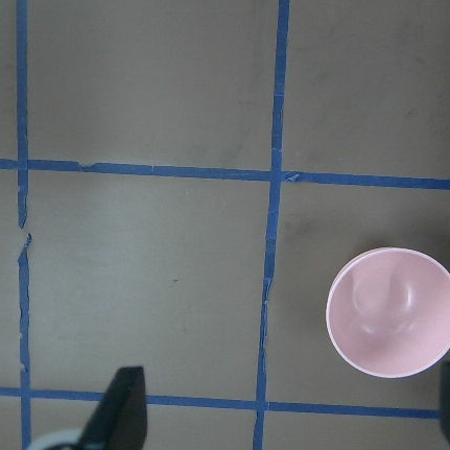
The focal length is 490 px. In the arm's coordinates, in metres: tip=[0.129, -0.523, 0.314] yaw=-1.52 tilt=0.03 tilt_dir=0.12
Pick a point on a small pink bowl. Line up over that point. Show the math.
Small pink bowl: pixel (394, 309)
Spot straight below the gripper: (269, 235)
Gap right in the picture ≈ 0.122 m
Gap up in the picture ≈ -0.077 m
Picture right, in the arm's axes = (cos(yaw), sin(yaw)) = (cos(-1.52), sin(-1.52)) = (0.051, -0.999)
Picture up, in the arm's axes = (-sin(yaw), cos(yaw)) = (0.999, 0.051)
Move = gap right × picture right + gap up × picture up = 0.122 × (0.051, -0.999) + (-0.077) × (0.999, 0.051) = (-0.071, -0.126) m
Target = tip + move = (0.129, -0.523) + (-0.071, -0.126) = (0.058, -0.649) m
Distance to move = √((-0.071)² + (-0.126)²) = 0.145 m
Already lined up (within 0.02 m)? 0.145 ≥ 0.02, so no
